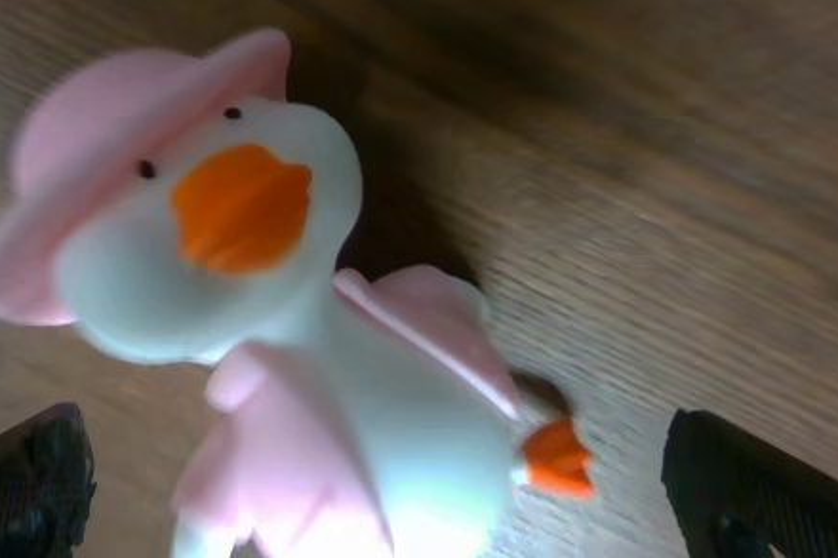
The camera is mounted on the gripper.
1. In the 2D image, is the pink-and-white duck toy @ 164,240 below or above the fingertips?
above
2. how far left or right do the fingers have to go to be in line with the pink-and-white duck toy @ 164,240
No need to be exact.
3 centimeters left
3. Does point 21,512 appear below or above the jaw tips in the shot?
below
